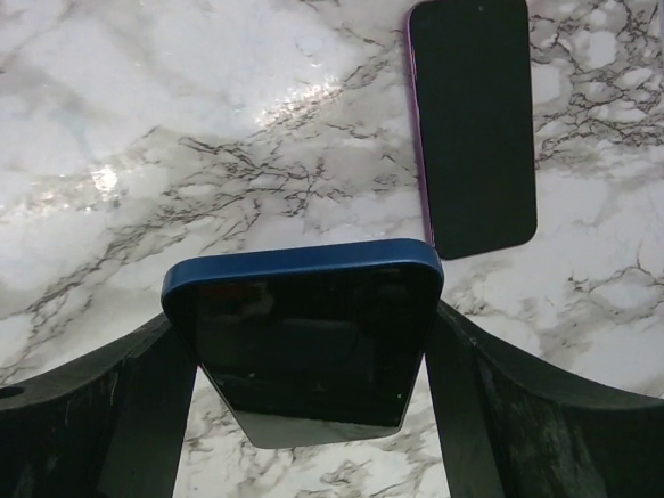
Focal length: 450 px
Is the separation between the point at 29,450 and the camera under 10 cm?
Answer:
yes
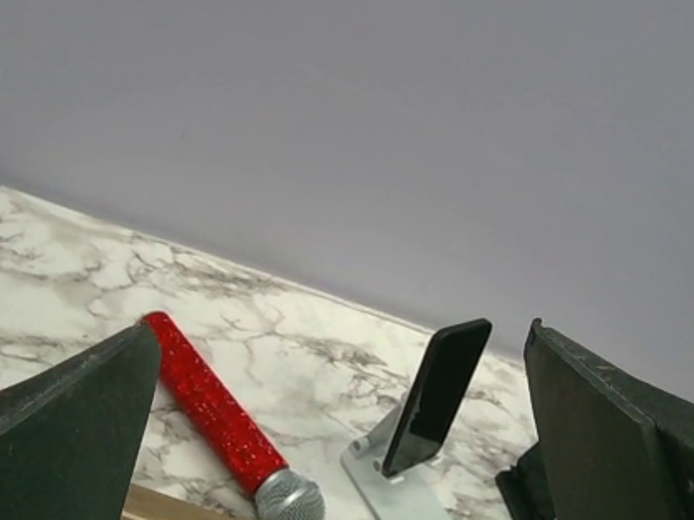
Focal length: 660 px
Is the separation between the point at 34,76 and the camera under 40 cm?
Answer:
no
